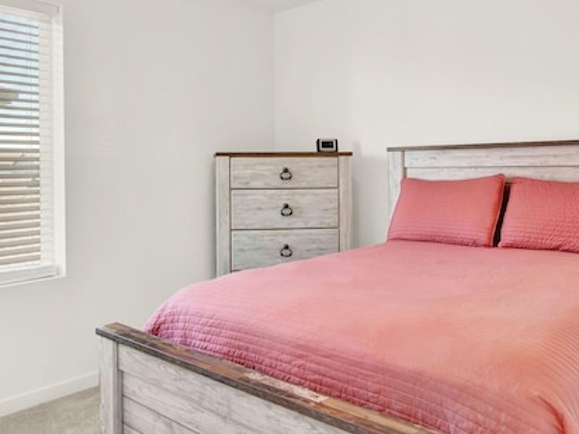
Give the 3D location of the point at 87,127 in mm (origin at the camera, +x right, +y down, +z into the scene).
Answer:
(-1089, -486, 2882)

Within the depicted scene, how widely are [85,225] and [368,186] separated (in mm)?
1756

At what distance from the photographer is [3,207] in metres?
2.63

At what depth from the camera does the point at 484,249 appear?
8.50ft

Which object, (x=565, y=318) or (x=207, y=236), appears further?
(x=207, y=236)

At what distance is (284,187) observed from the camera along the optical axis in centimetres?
334

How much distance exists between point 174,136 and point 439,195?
1.60m

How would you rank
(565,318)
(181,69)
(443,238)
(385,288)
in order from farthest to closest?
(181,69)
(443,238)
(385,288)
(565,318)

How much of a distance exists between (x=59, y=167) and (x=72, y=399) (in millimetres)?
1184

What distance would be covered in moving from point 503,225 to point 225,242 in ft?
5.13

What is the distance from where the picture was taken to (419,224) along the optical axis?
9.39 ft

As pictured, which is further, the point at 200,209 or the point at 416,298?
the point at 200,209

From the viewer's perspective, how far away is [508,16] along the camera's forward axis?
2.90 m

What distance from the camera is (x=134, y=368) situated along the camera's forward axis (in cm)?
170

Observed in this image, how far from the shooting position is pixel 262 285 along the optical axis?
1837mm

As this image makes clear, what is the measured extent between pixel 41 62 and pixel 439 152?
2.21 m

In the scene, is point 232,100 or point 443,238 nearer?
point 443,238

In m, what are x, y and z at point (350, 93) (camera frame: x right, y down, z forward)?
(0.40, -0.82, 3.59)

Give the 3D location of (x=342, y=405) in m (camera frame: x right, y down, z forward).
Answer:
(0.11, 0.40, 1.22)

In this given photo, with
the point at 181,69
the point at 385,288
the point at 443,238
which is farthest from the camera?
the point at 181,69

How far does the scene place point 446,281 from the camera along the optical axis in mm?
1909

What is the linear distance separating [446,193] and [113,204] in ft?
5.94

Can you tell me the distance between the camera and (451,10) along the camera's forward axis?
3.09 metres
